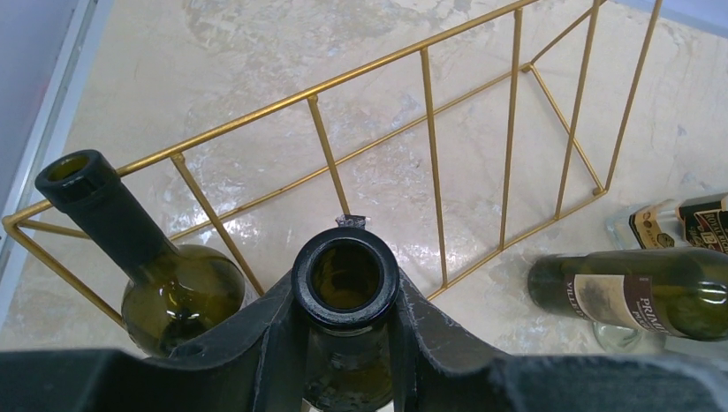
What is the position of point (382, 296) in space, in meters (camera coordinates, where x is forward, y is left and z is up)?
(0.099, -0.005, -0.024)

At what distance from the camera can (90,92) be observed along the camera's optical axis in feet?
1.326

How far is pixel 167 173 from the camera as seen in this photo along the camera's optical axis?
40.6 centimetres

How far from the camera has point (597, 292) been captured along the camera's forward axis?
34.9 cm

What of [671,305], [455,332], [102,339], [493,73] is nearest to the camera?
[455,332]

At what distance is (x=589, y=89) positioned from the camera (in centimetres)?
52.7

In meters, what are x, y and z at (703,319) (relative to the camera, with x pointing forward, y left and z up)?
(0.272, -0.250, -0.084)

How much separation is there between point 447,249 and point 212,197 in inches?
10.74

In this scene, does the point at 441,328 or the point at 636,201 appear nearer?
the point at 441,328

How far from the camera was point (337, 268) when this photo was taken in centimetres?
12.1

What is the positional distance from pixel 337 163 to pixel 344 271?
0.317m

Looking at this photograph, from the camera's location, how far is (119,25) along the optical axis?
0.421 m

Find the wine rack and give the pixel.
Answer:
[435, 150]

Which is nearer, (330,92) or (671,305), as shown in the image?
(671,305)

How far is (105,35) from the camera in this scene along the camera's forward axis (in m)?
0.417

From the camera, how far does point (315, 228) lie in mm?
426

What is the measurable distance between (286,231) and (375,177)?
0.120 m

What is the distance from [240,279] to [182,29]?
0.331 m
